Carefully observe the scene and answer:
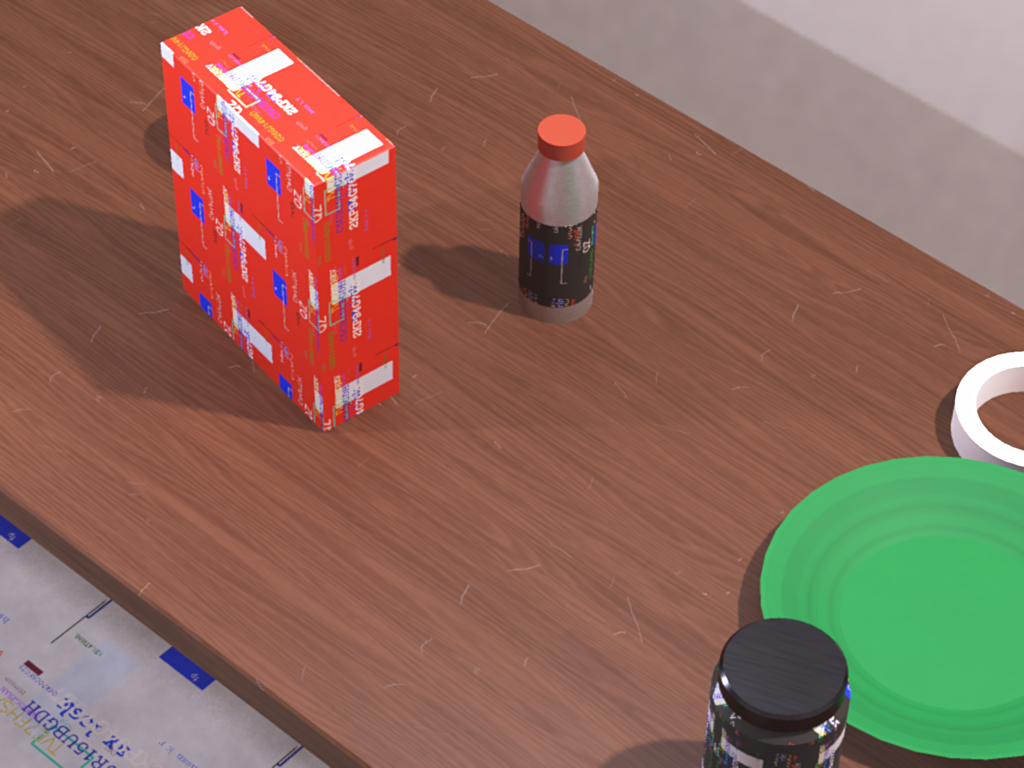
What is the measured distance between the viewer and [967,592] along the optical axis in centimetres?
170.8

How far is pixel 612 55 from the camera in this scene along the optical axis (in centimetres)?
247.5

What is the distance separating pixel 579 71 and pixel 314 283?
16.28 inches

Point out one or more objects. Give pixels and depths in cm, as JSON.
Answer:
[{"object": "box", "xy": [284, 216], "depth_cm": 169.3}, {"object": "bottle", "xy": [558, 224], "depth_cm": 180.0}]

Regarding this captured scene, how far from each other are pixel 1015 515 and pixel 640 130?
0.427 m

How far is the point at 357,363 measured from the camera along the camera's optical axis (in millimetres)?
1771

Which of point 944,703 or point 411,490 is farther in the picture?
point 411,490

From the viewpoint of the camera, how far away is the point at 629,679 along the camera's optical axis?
5.456ft

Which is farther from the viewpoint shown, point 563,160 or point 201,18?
point 201,18

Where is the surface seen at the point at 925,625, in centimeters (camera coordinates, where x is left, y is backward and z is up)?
(-24.6, -169.0, -14.4)

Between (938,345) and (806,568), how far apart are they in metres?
0.227

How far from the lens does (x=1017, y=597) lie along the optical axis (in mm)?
1706

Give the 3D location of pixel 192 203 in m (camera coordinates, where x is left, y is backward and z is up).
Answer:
(0.203, -1.801, 0.115)

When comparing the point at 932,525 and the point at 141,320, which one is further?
the point at 141,320

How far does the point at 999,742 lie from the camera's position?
63.54 inches

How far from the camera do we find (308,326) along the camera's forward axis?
1.738m

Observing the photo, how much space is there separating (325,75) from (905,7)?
18.60 inches

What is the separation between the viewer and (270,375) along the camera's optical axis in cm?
182.3
